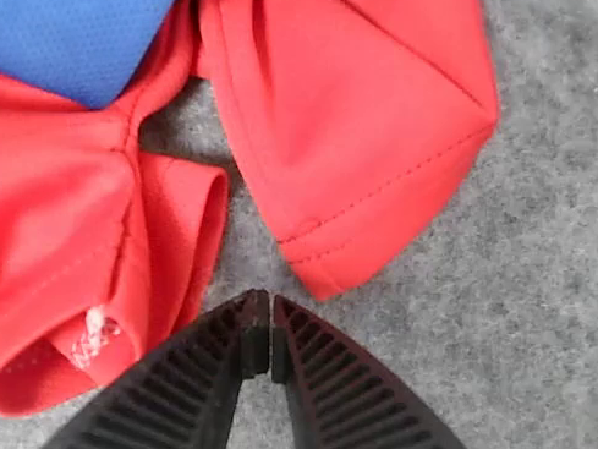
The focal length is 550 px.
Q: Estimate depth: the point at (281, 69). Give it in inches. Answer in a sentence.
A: The z-distance from the camera to the point at (281, 69) is 5.6 inches.
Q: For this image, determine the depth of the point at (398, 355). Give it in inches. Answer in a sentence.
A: The photo places the point at (398, 355) at a depth of 6.4 inches.
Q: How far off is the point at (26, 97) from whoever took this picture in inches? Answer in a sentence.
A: The photo places the point at (26, 97) at a depth of 5.3 inches.
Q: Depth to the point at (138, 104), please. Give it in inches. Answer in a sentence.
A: Measured from the camera, the point at (138, 104) is 5.4 inches away.
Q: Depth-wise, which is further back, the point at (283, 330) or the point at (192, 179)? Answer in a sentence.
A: Between the point at (283, 330) and the point at (192, 179), the greater distance from the camera belongs to the point at (192, 179).
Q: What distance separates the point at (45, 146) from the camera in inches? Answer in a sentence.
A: In camera coordinates, the point at (45, 146) has a depth of 5.1 inches.
